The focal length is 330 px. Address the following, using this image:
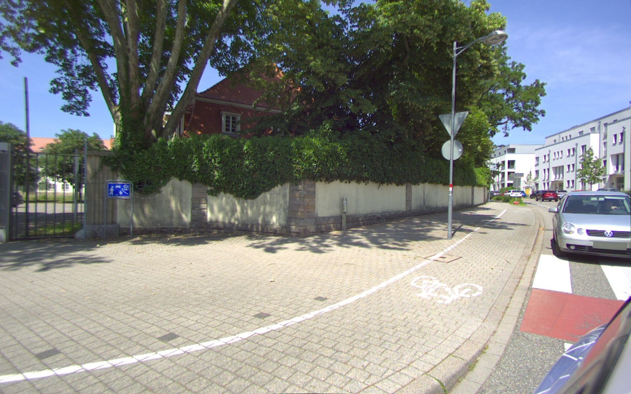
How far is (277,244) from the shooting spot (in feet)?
29.0

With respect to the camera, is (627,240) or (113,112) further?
(113,112)

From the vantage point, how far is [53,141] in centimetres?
4485

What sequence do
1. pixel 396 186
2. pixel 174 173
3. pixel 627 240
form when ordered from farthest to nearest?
pixel 396 186
pixel 174 173
pixel 627 240

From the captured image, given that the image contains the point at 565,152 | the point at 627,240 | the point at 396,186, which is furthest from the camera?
the point at 565,152

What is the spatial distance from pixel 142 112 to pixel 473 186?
21482 millimetres

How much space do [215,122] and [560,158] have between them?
69183 mm

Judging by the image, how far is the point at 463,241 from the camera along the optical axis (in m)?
9.04

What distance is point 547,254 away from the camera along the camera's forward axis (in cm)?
748

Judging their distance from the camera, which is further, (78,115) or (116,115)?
(78,115)

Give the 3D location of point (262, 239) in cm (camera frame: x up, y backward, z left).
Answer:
(-132, -962, 144)

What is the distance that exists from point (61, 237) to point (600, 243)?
14789mm

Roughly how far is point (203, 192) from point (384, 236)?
21.4 feet

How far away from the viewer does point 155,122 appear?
15.2m

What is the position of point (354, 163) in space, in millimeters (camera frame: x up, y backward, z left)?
(1029, -11481, -1526)

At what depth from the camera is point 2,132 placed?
4300 cm

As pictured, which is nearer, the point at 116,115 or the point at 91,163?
the point at 91,163

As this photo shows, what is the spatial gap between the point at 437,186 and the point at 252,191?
10.7 m

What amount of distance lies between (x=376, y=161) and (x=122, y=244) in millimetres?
8787

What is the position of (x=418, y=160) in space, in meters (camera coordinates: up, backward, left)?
(1.46, -15.01, -4.92)

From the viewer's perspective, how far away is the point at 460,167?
1991 centimetres

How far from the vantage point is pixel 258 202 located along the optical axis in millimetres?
11182

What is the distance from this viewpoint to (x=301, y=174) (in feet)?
32.8
